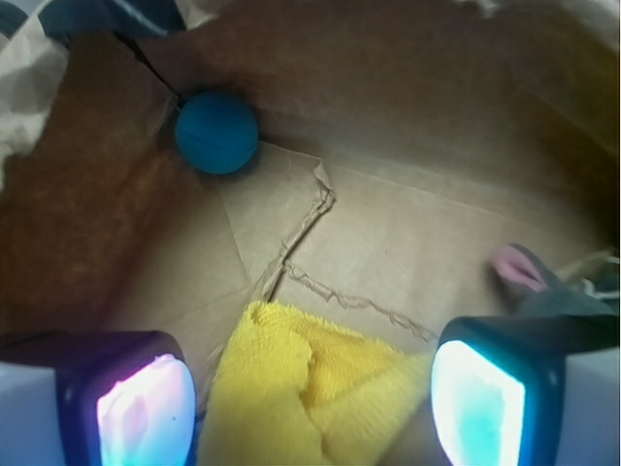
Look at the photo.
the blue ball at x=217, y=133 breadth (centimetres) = 4.1
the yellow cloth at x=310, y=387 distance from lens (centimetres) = 9.8
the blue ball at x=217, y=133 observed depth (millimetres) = 149
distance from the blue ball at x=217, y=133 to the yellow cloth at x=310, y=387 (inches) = 4.5
